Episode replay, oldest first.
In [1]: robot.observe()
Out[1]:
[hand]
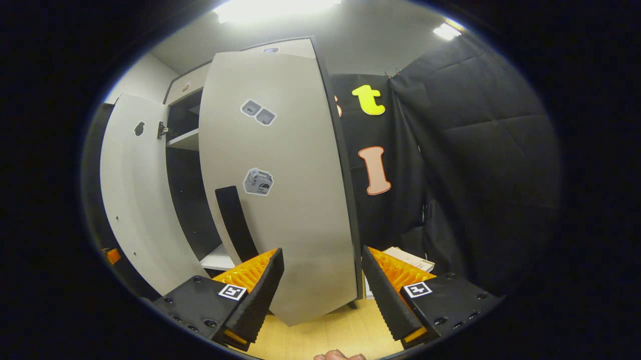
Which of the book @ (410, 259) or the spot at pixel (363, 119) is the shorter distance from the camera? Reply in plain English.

Closer: the book @ (410, 259)

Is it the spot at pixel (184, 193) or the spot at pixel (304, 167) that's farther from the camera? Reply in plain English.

The spot at pixel (184, 193) is the more distant one.

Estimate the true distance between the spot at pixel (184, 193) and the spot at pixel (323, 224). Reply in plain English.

I'd say 47.1 cm.

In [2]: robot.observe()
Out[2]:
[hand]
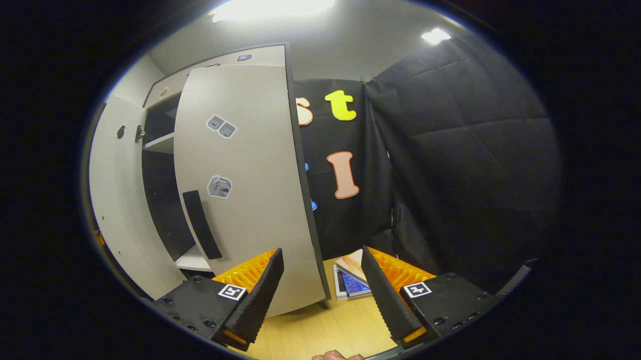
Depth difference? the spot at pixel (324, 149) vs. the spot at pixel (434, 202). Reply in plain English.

by 25.2 cm

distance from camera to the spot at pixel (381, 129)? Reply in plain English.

94.0 cm from the camera.

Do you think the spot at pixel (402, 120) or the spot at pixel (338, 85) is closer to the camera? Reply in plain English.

That would be the spot at pixel (402, 120).

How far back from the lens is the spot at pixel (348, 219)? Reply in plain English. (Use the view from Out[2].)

About 94.9 cm from the camera.

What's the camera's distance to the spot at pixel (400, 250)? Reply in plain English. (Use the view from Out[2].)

86.3 cm or so.

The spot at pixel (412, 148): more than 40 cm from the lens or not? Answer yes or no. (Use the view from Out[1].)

Yes

